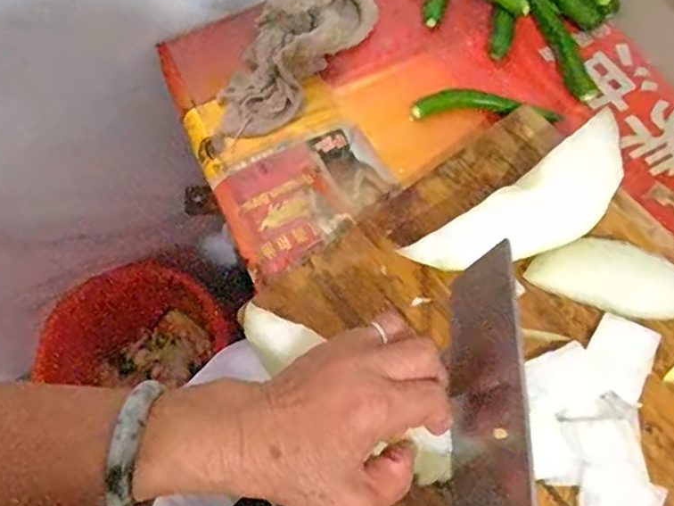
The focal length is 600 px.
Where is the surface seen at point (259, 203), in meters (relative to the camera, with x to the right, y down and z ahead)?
(-0.064, -0.042, 0.492)

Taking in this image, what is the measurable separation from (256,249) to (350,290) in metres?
0.089

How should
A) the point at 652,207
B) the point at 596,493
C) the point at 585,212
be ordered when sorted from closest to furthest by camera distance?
the point at 596,493
the point at 585,212
the point at 652,207

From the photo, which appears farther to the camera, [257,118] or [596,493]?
[257,118]

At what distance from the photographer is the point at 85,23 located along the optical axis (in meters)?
0.521

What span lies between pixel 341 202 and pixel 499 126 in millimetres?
144

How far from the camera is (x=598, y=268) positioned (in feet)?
1.430

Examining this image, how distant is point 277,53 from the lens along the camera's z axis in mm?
502

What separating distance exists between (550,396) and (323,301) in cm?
16.6

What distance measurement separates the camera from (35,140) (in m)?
0.599

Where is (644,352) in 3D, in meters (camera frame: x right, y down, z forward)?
(0.210, 0.068, 0.424)

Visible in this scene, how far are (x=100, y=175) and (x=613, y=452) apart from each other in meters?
0.581

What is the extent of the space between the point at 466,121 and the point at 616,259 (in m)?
0.166

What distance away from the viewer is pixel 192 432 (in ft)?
0.995

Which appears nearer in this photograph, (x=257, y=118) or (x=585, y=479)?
(x=585, y=479)

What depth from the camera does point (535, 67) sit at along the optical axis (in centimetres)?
54.1

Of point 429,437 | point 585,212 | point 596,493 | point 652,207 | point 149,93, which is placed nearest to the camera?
point 429,437

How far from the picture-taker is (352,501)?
0.988 feet

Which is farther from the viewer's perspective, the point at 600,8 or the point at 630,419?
the point at 600,8

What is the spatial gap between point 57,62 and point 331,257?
1.070ft

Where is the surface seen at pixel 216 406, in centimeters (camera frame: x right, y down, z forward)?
(-6.4, 8.1, 31.4)

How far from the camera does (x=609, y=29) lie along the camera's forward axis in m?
0.559

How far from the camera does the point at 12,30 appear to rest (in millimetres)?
491
